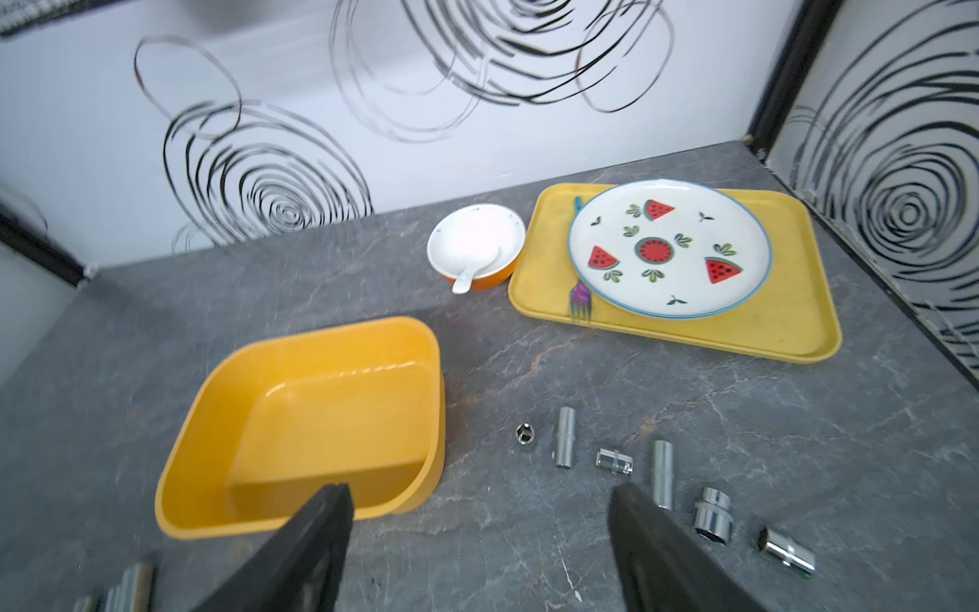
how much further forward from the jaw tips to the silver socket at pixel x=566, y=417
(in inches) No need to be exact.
I'd say 7 inches.
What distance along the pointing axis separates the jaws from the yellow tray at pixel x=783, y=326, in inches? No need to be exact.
9 inches forward.
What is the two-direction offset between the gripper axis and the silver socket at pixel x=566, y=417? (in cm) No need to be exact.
It's 8 centimetres to the right and 13 centimetres down.
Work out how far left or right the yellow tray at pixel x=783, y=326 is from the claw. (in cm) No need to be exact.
About 29 centimetres to the right.
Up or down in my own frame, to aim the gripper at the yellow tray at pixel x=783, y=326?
In the gripper's own frame, the vertical direction toward the yellow tray at pixel x=783, y=326 is down.
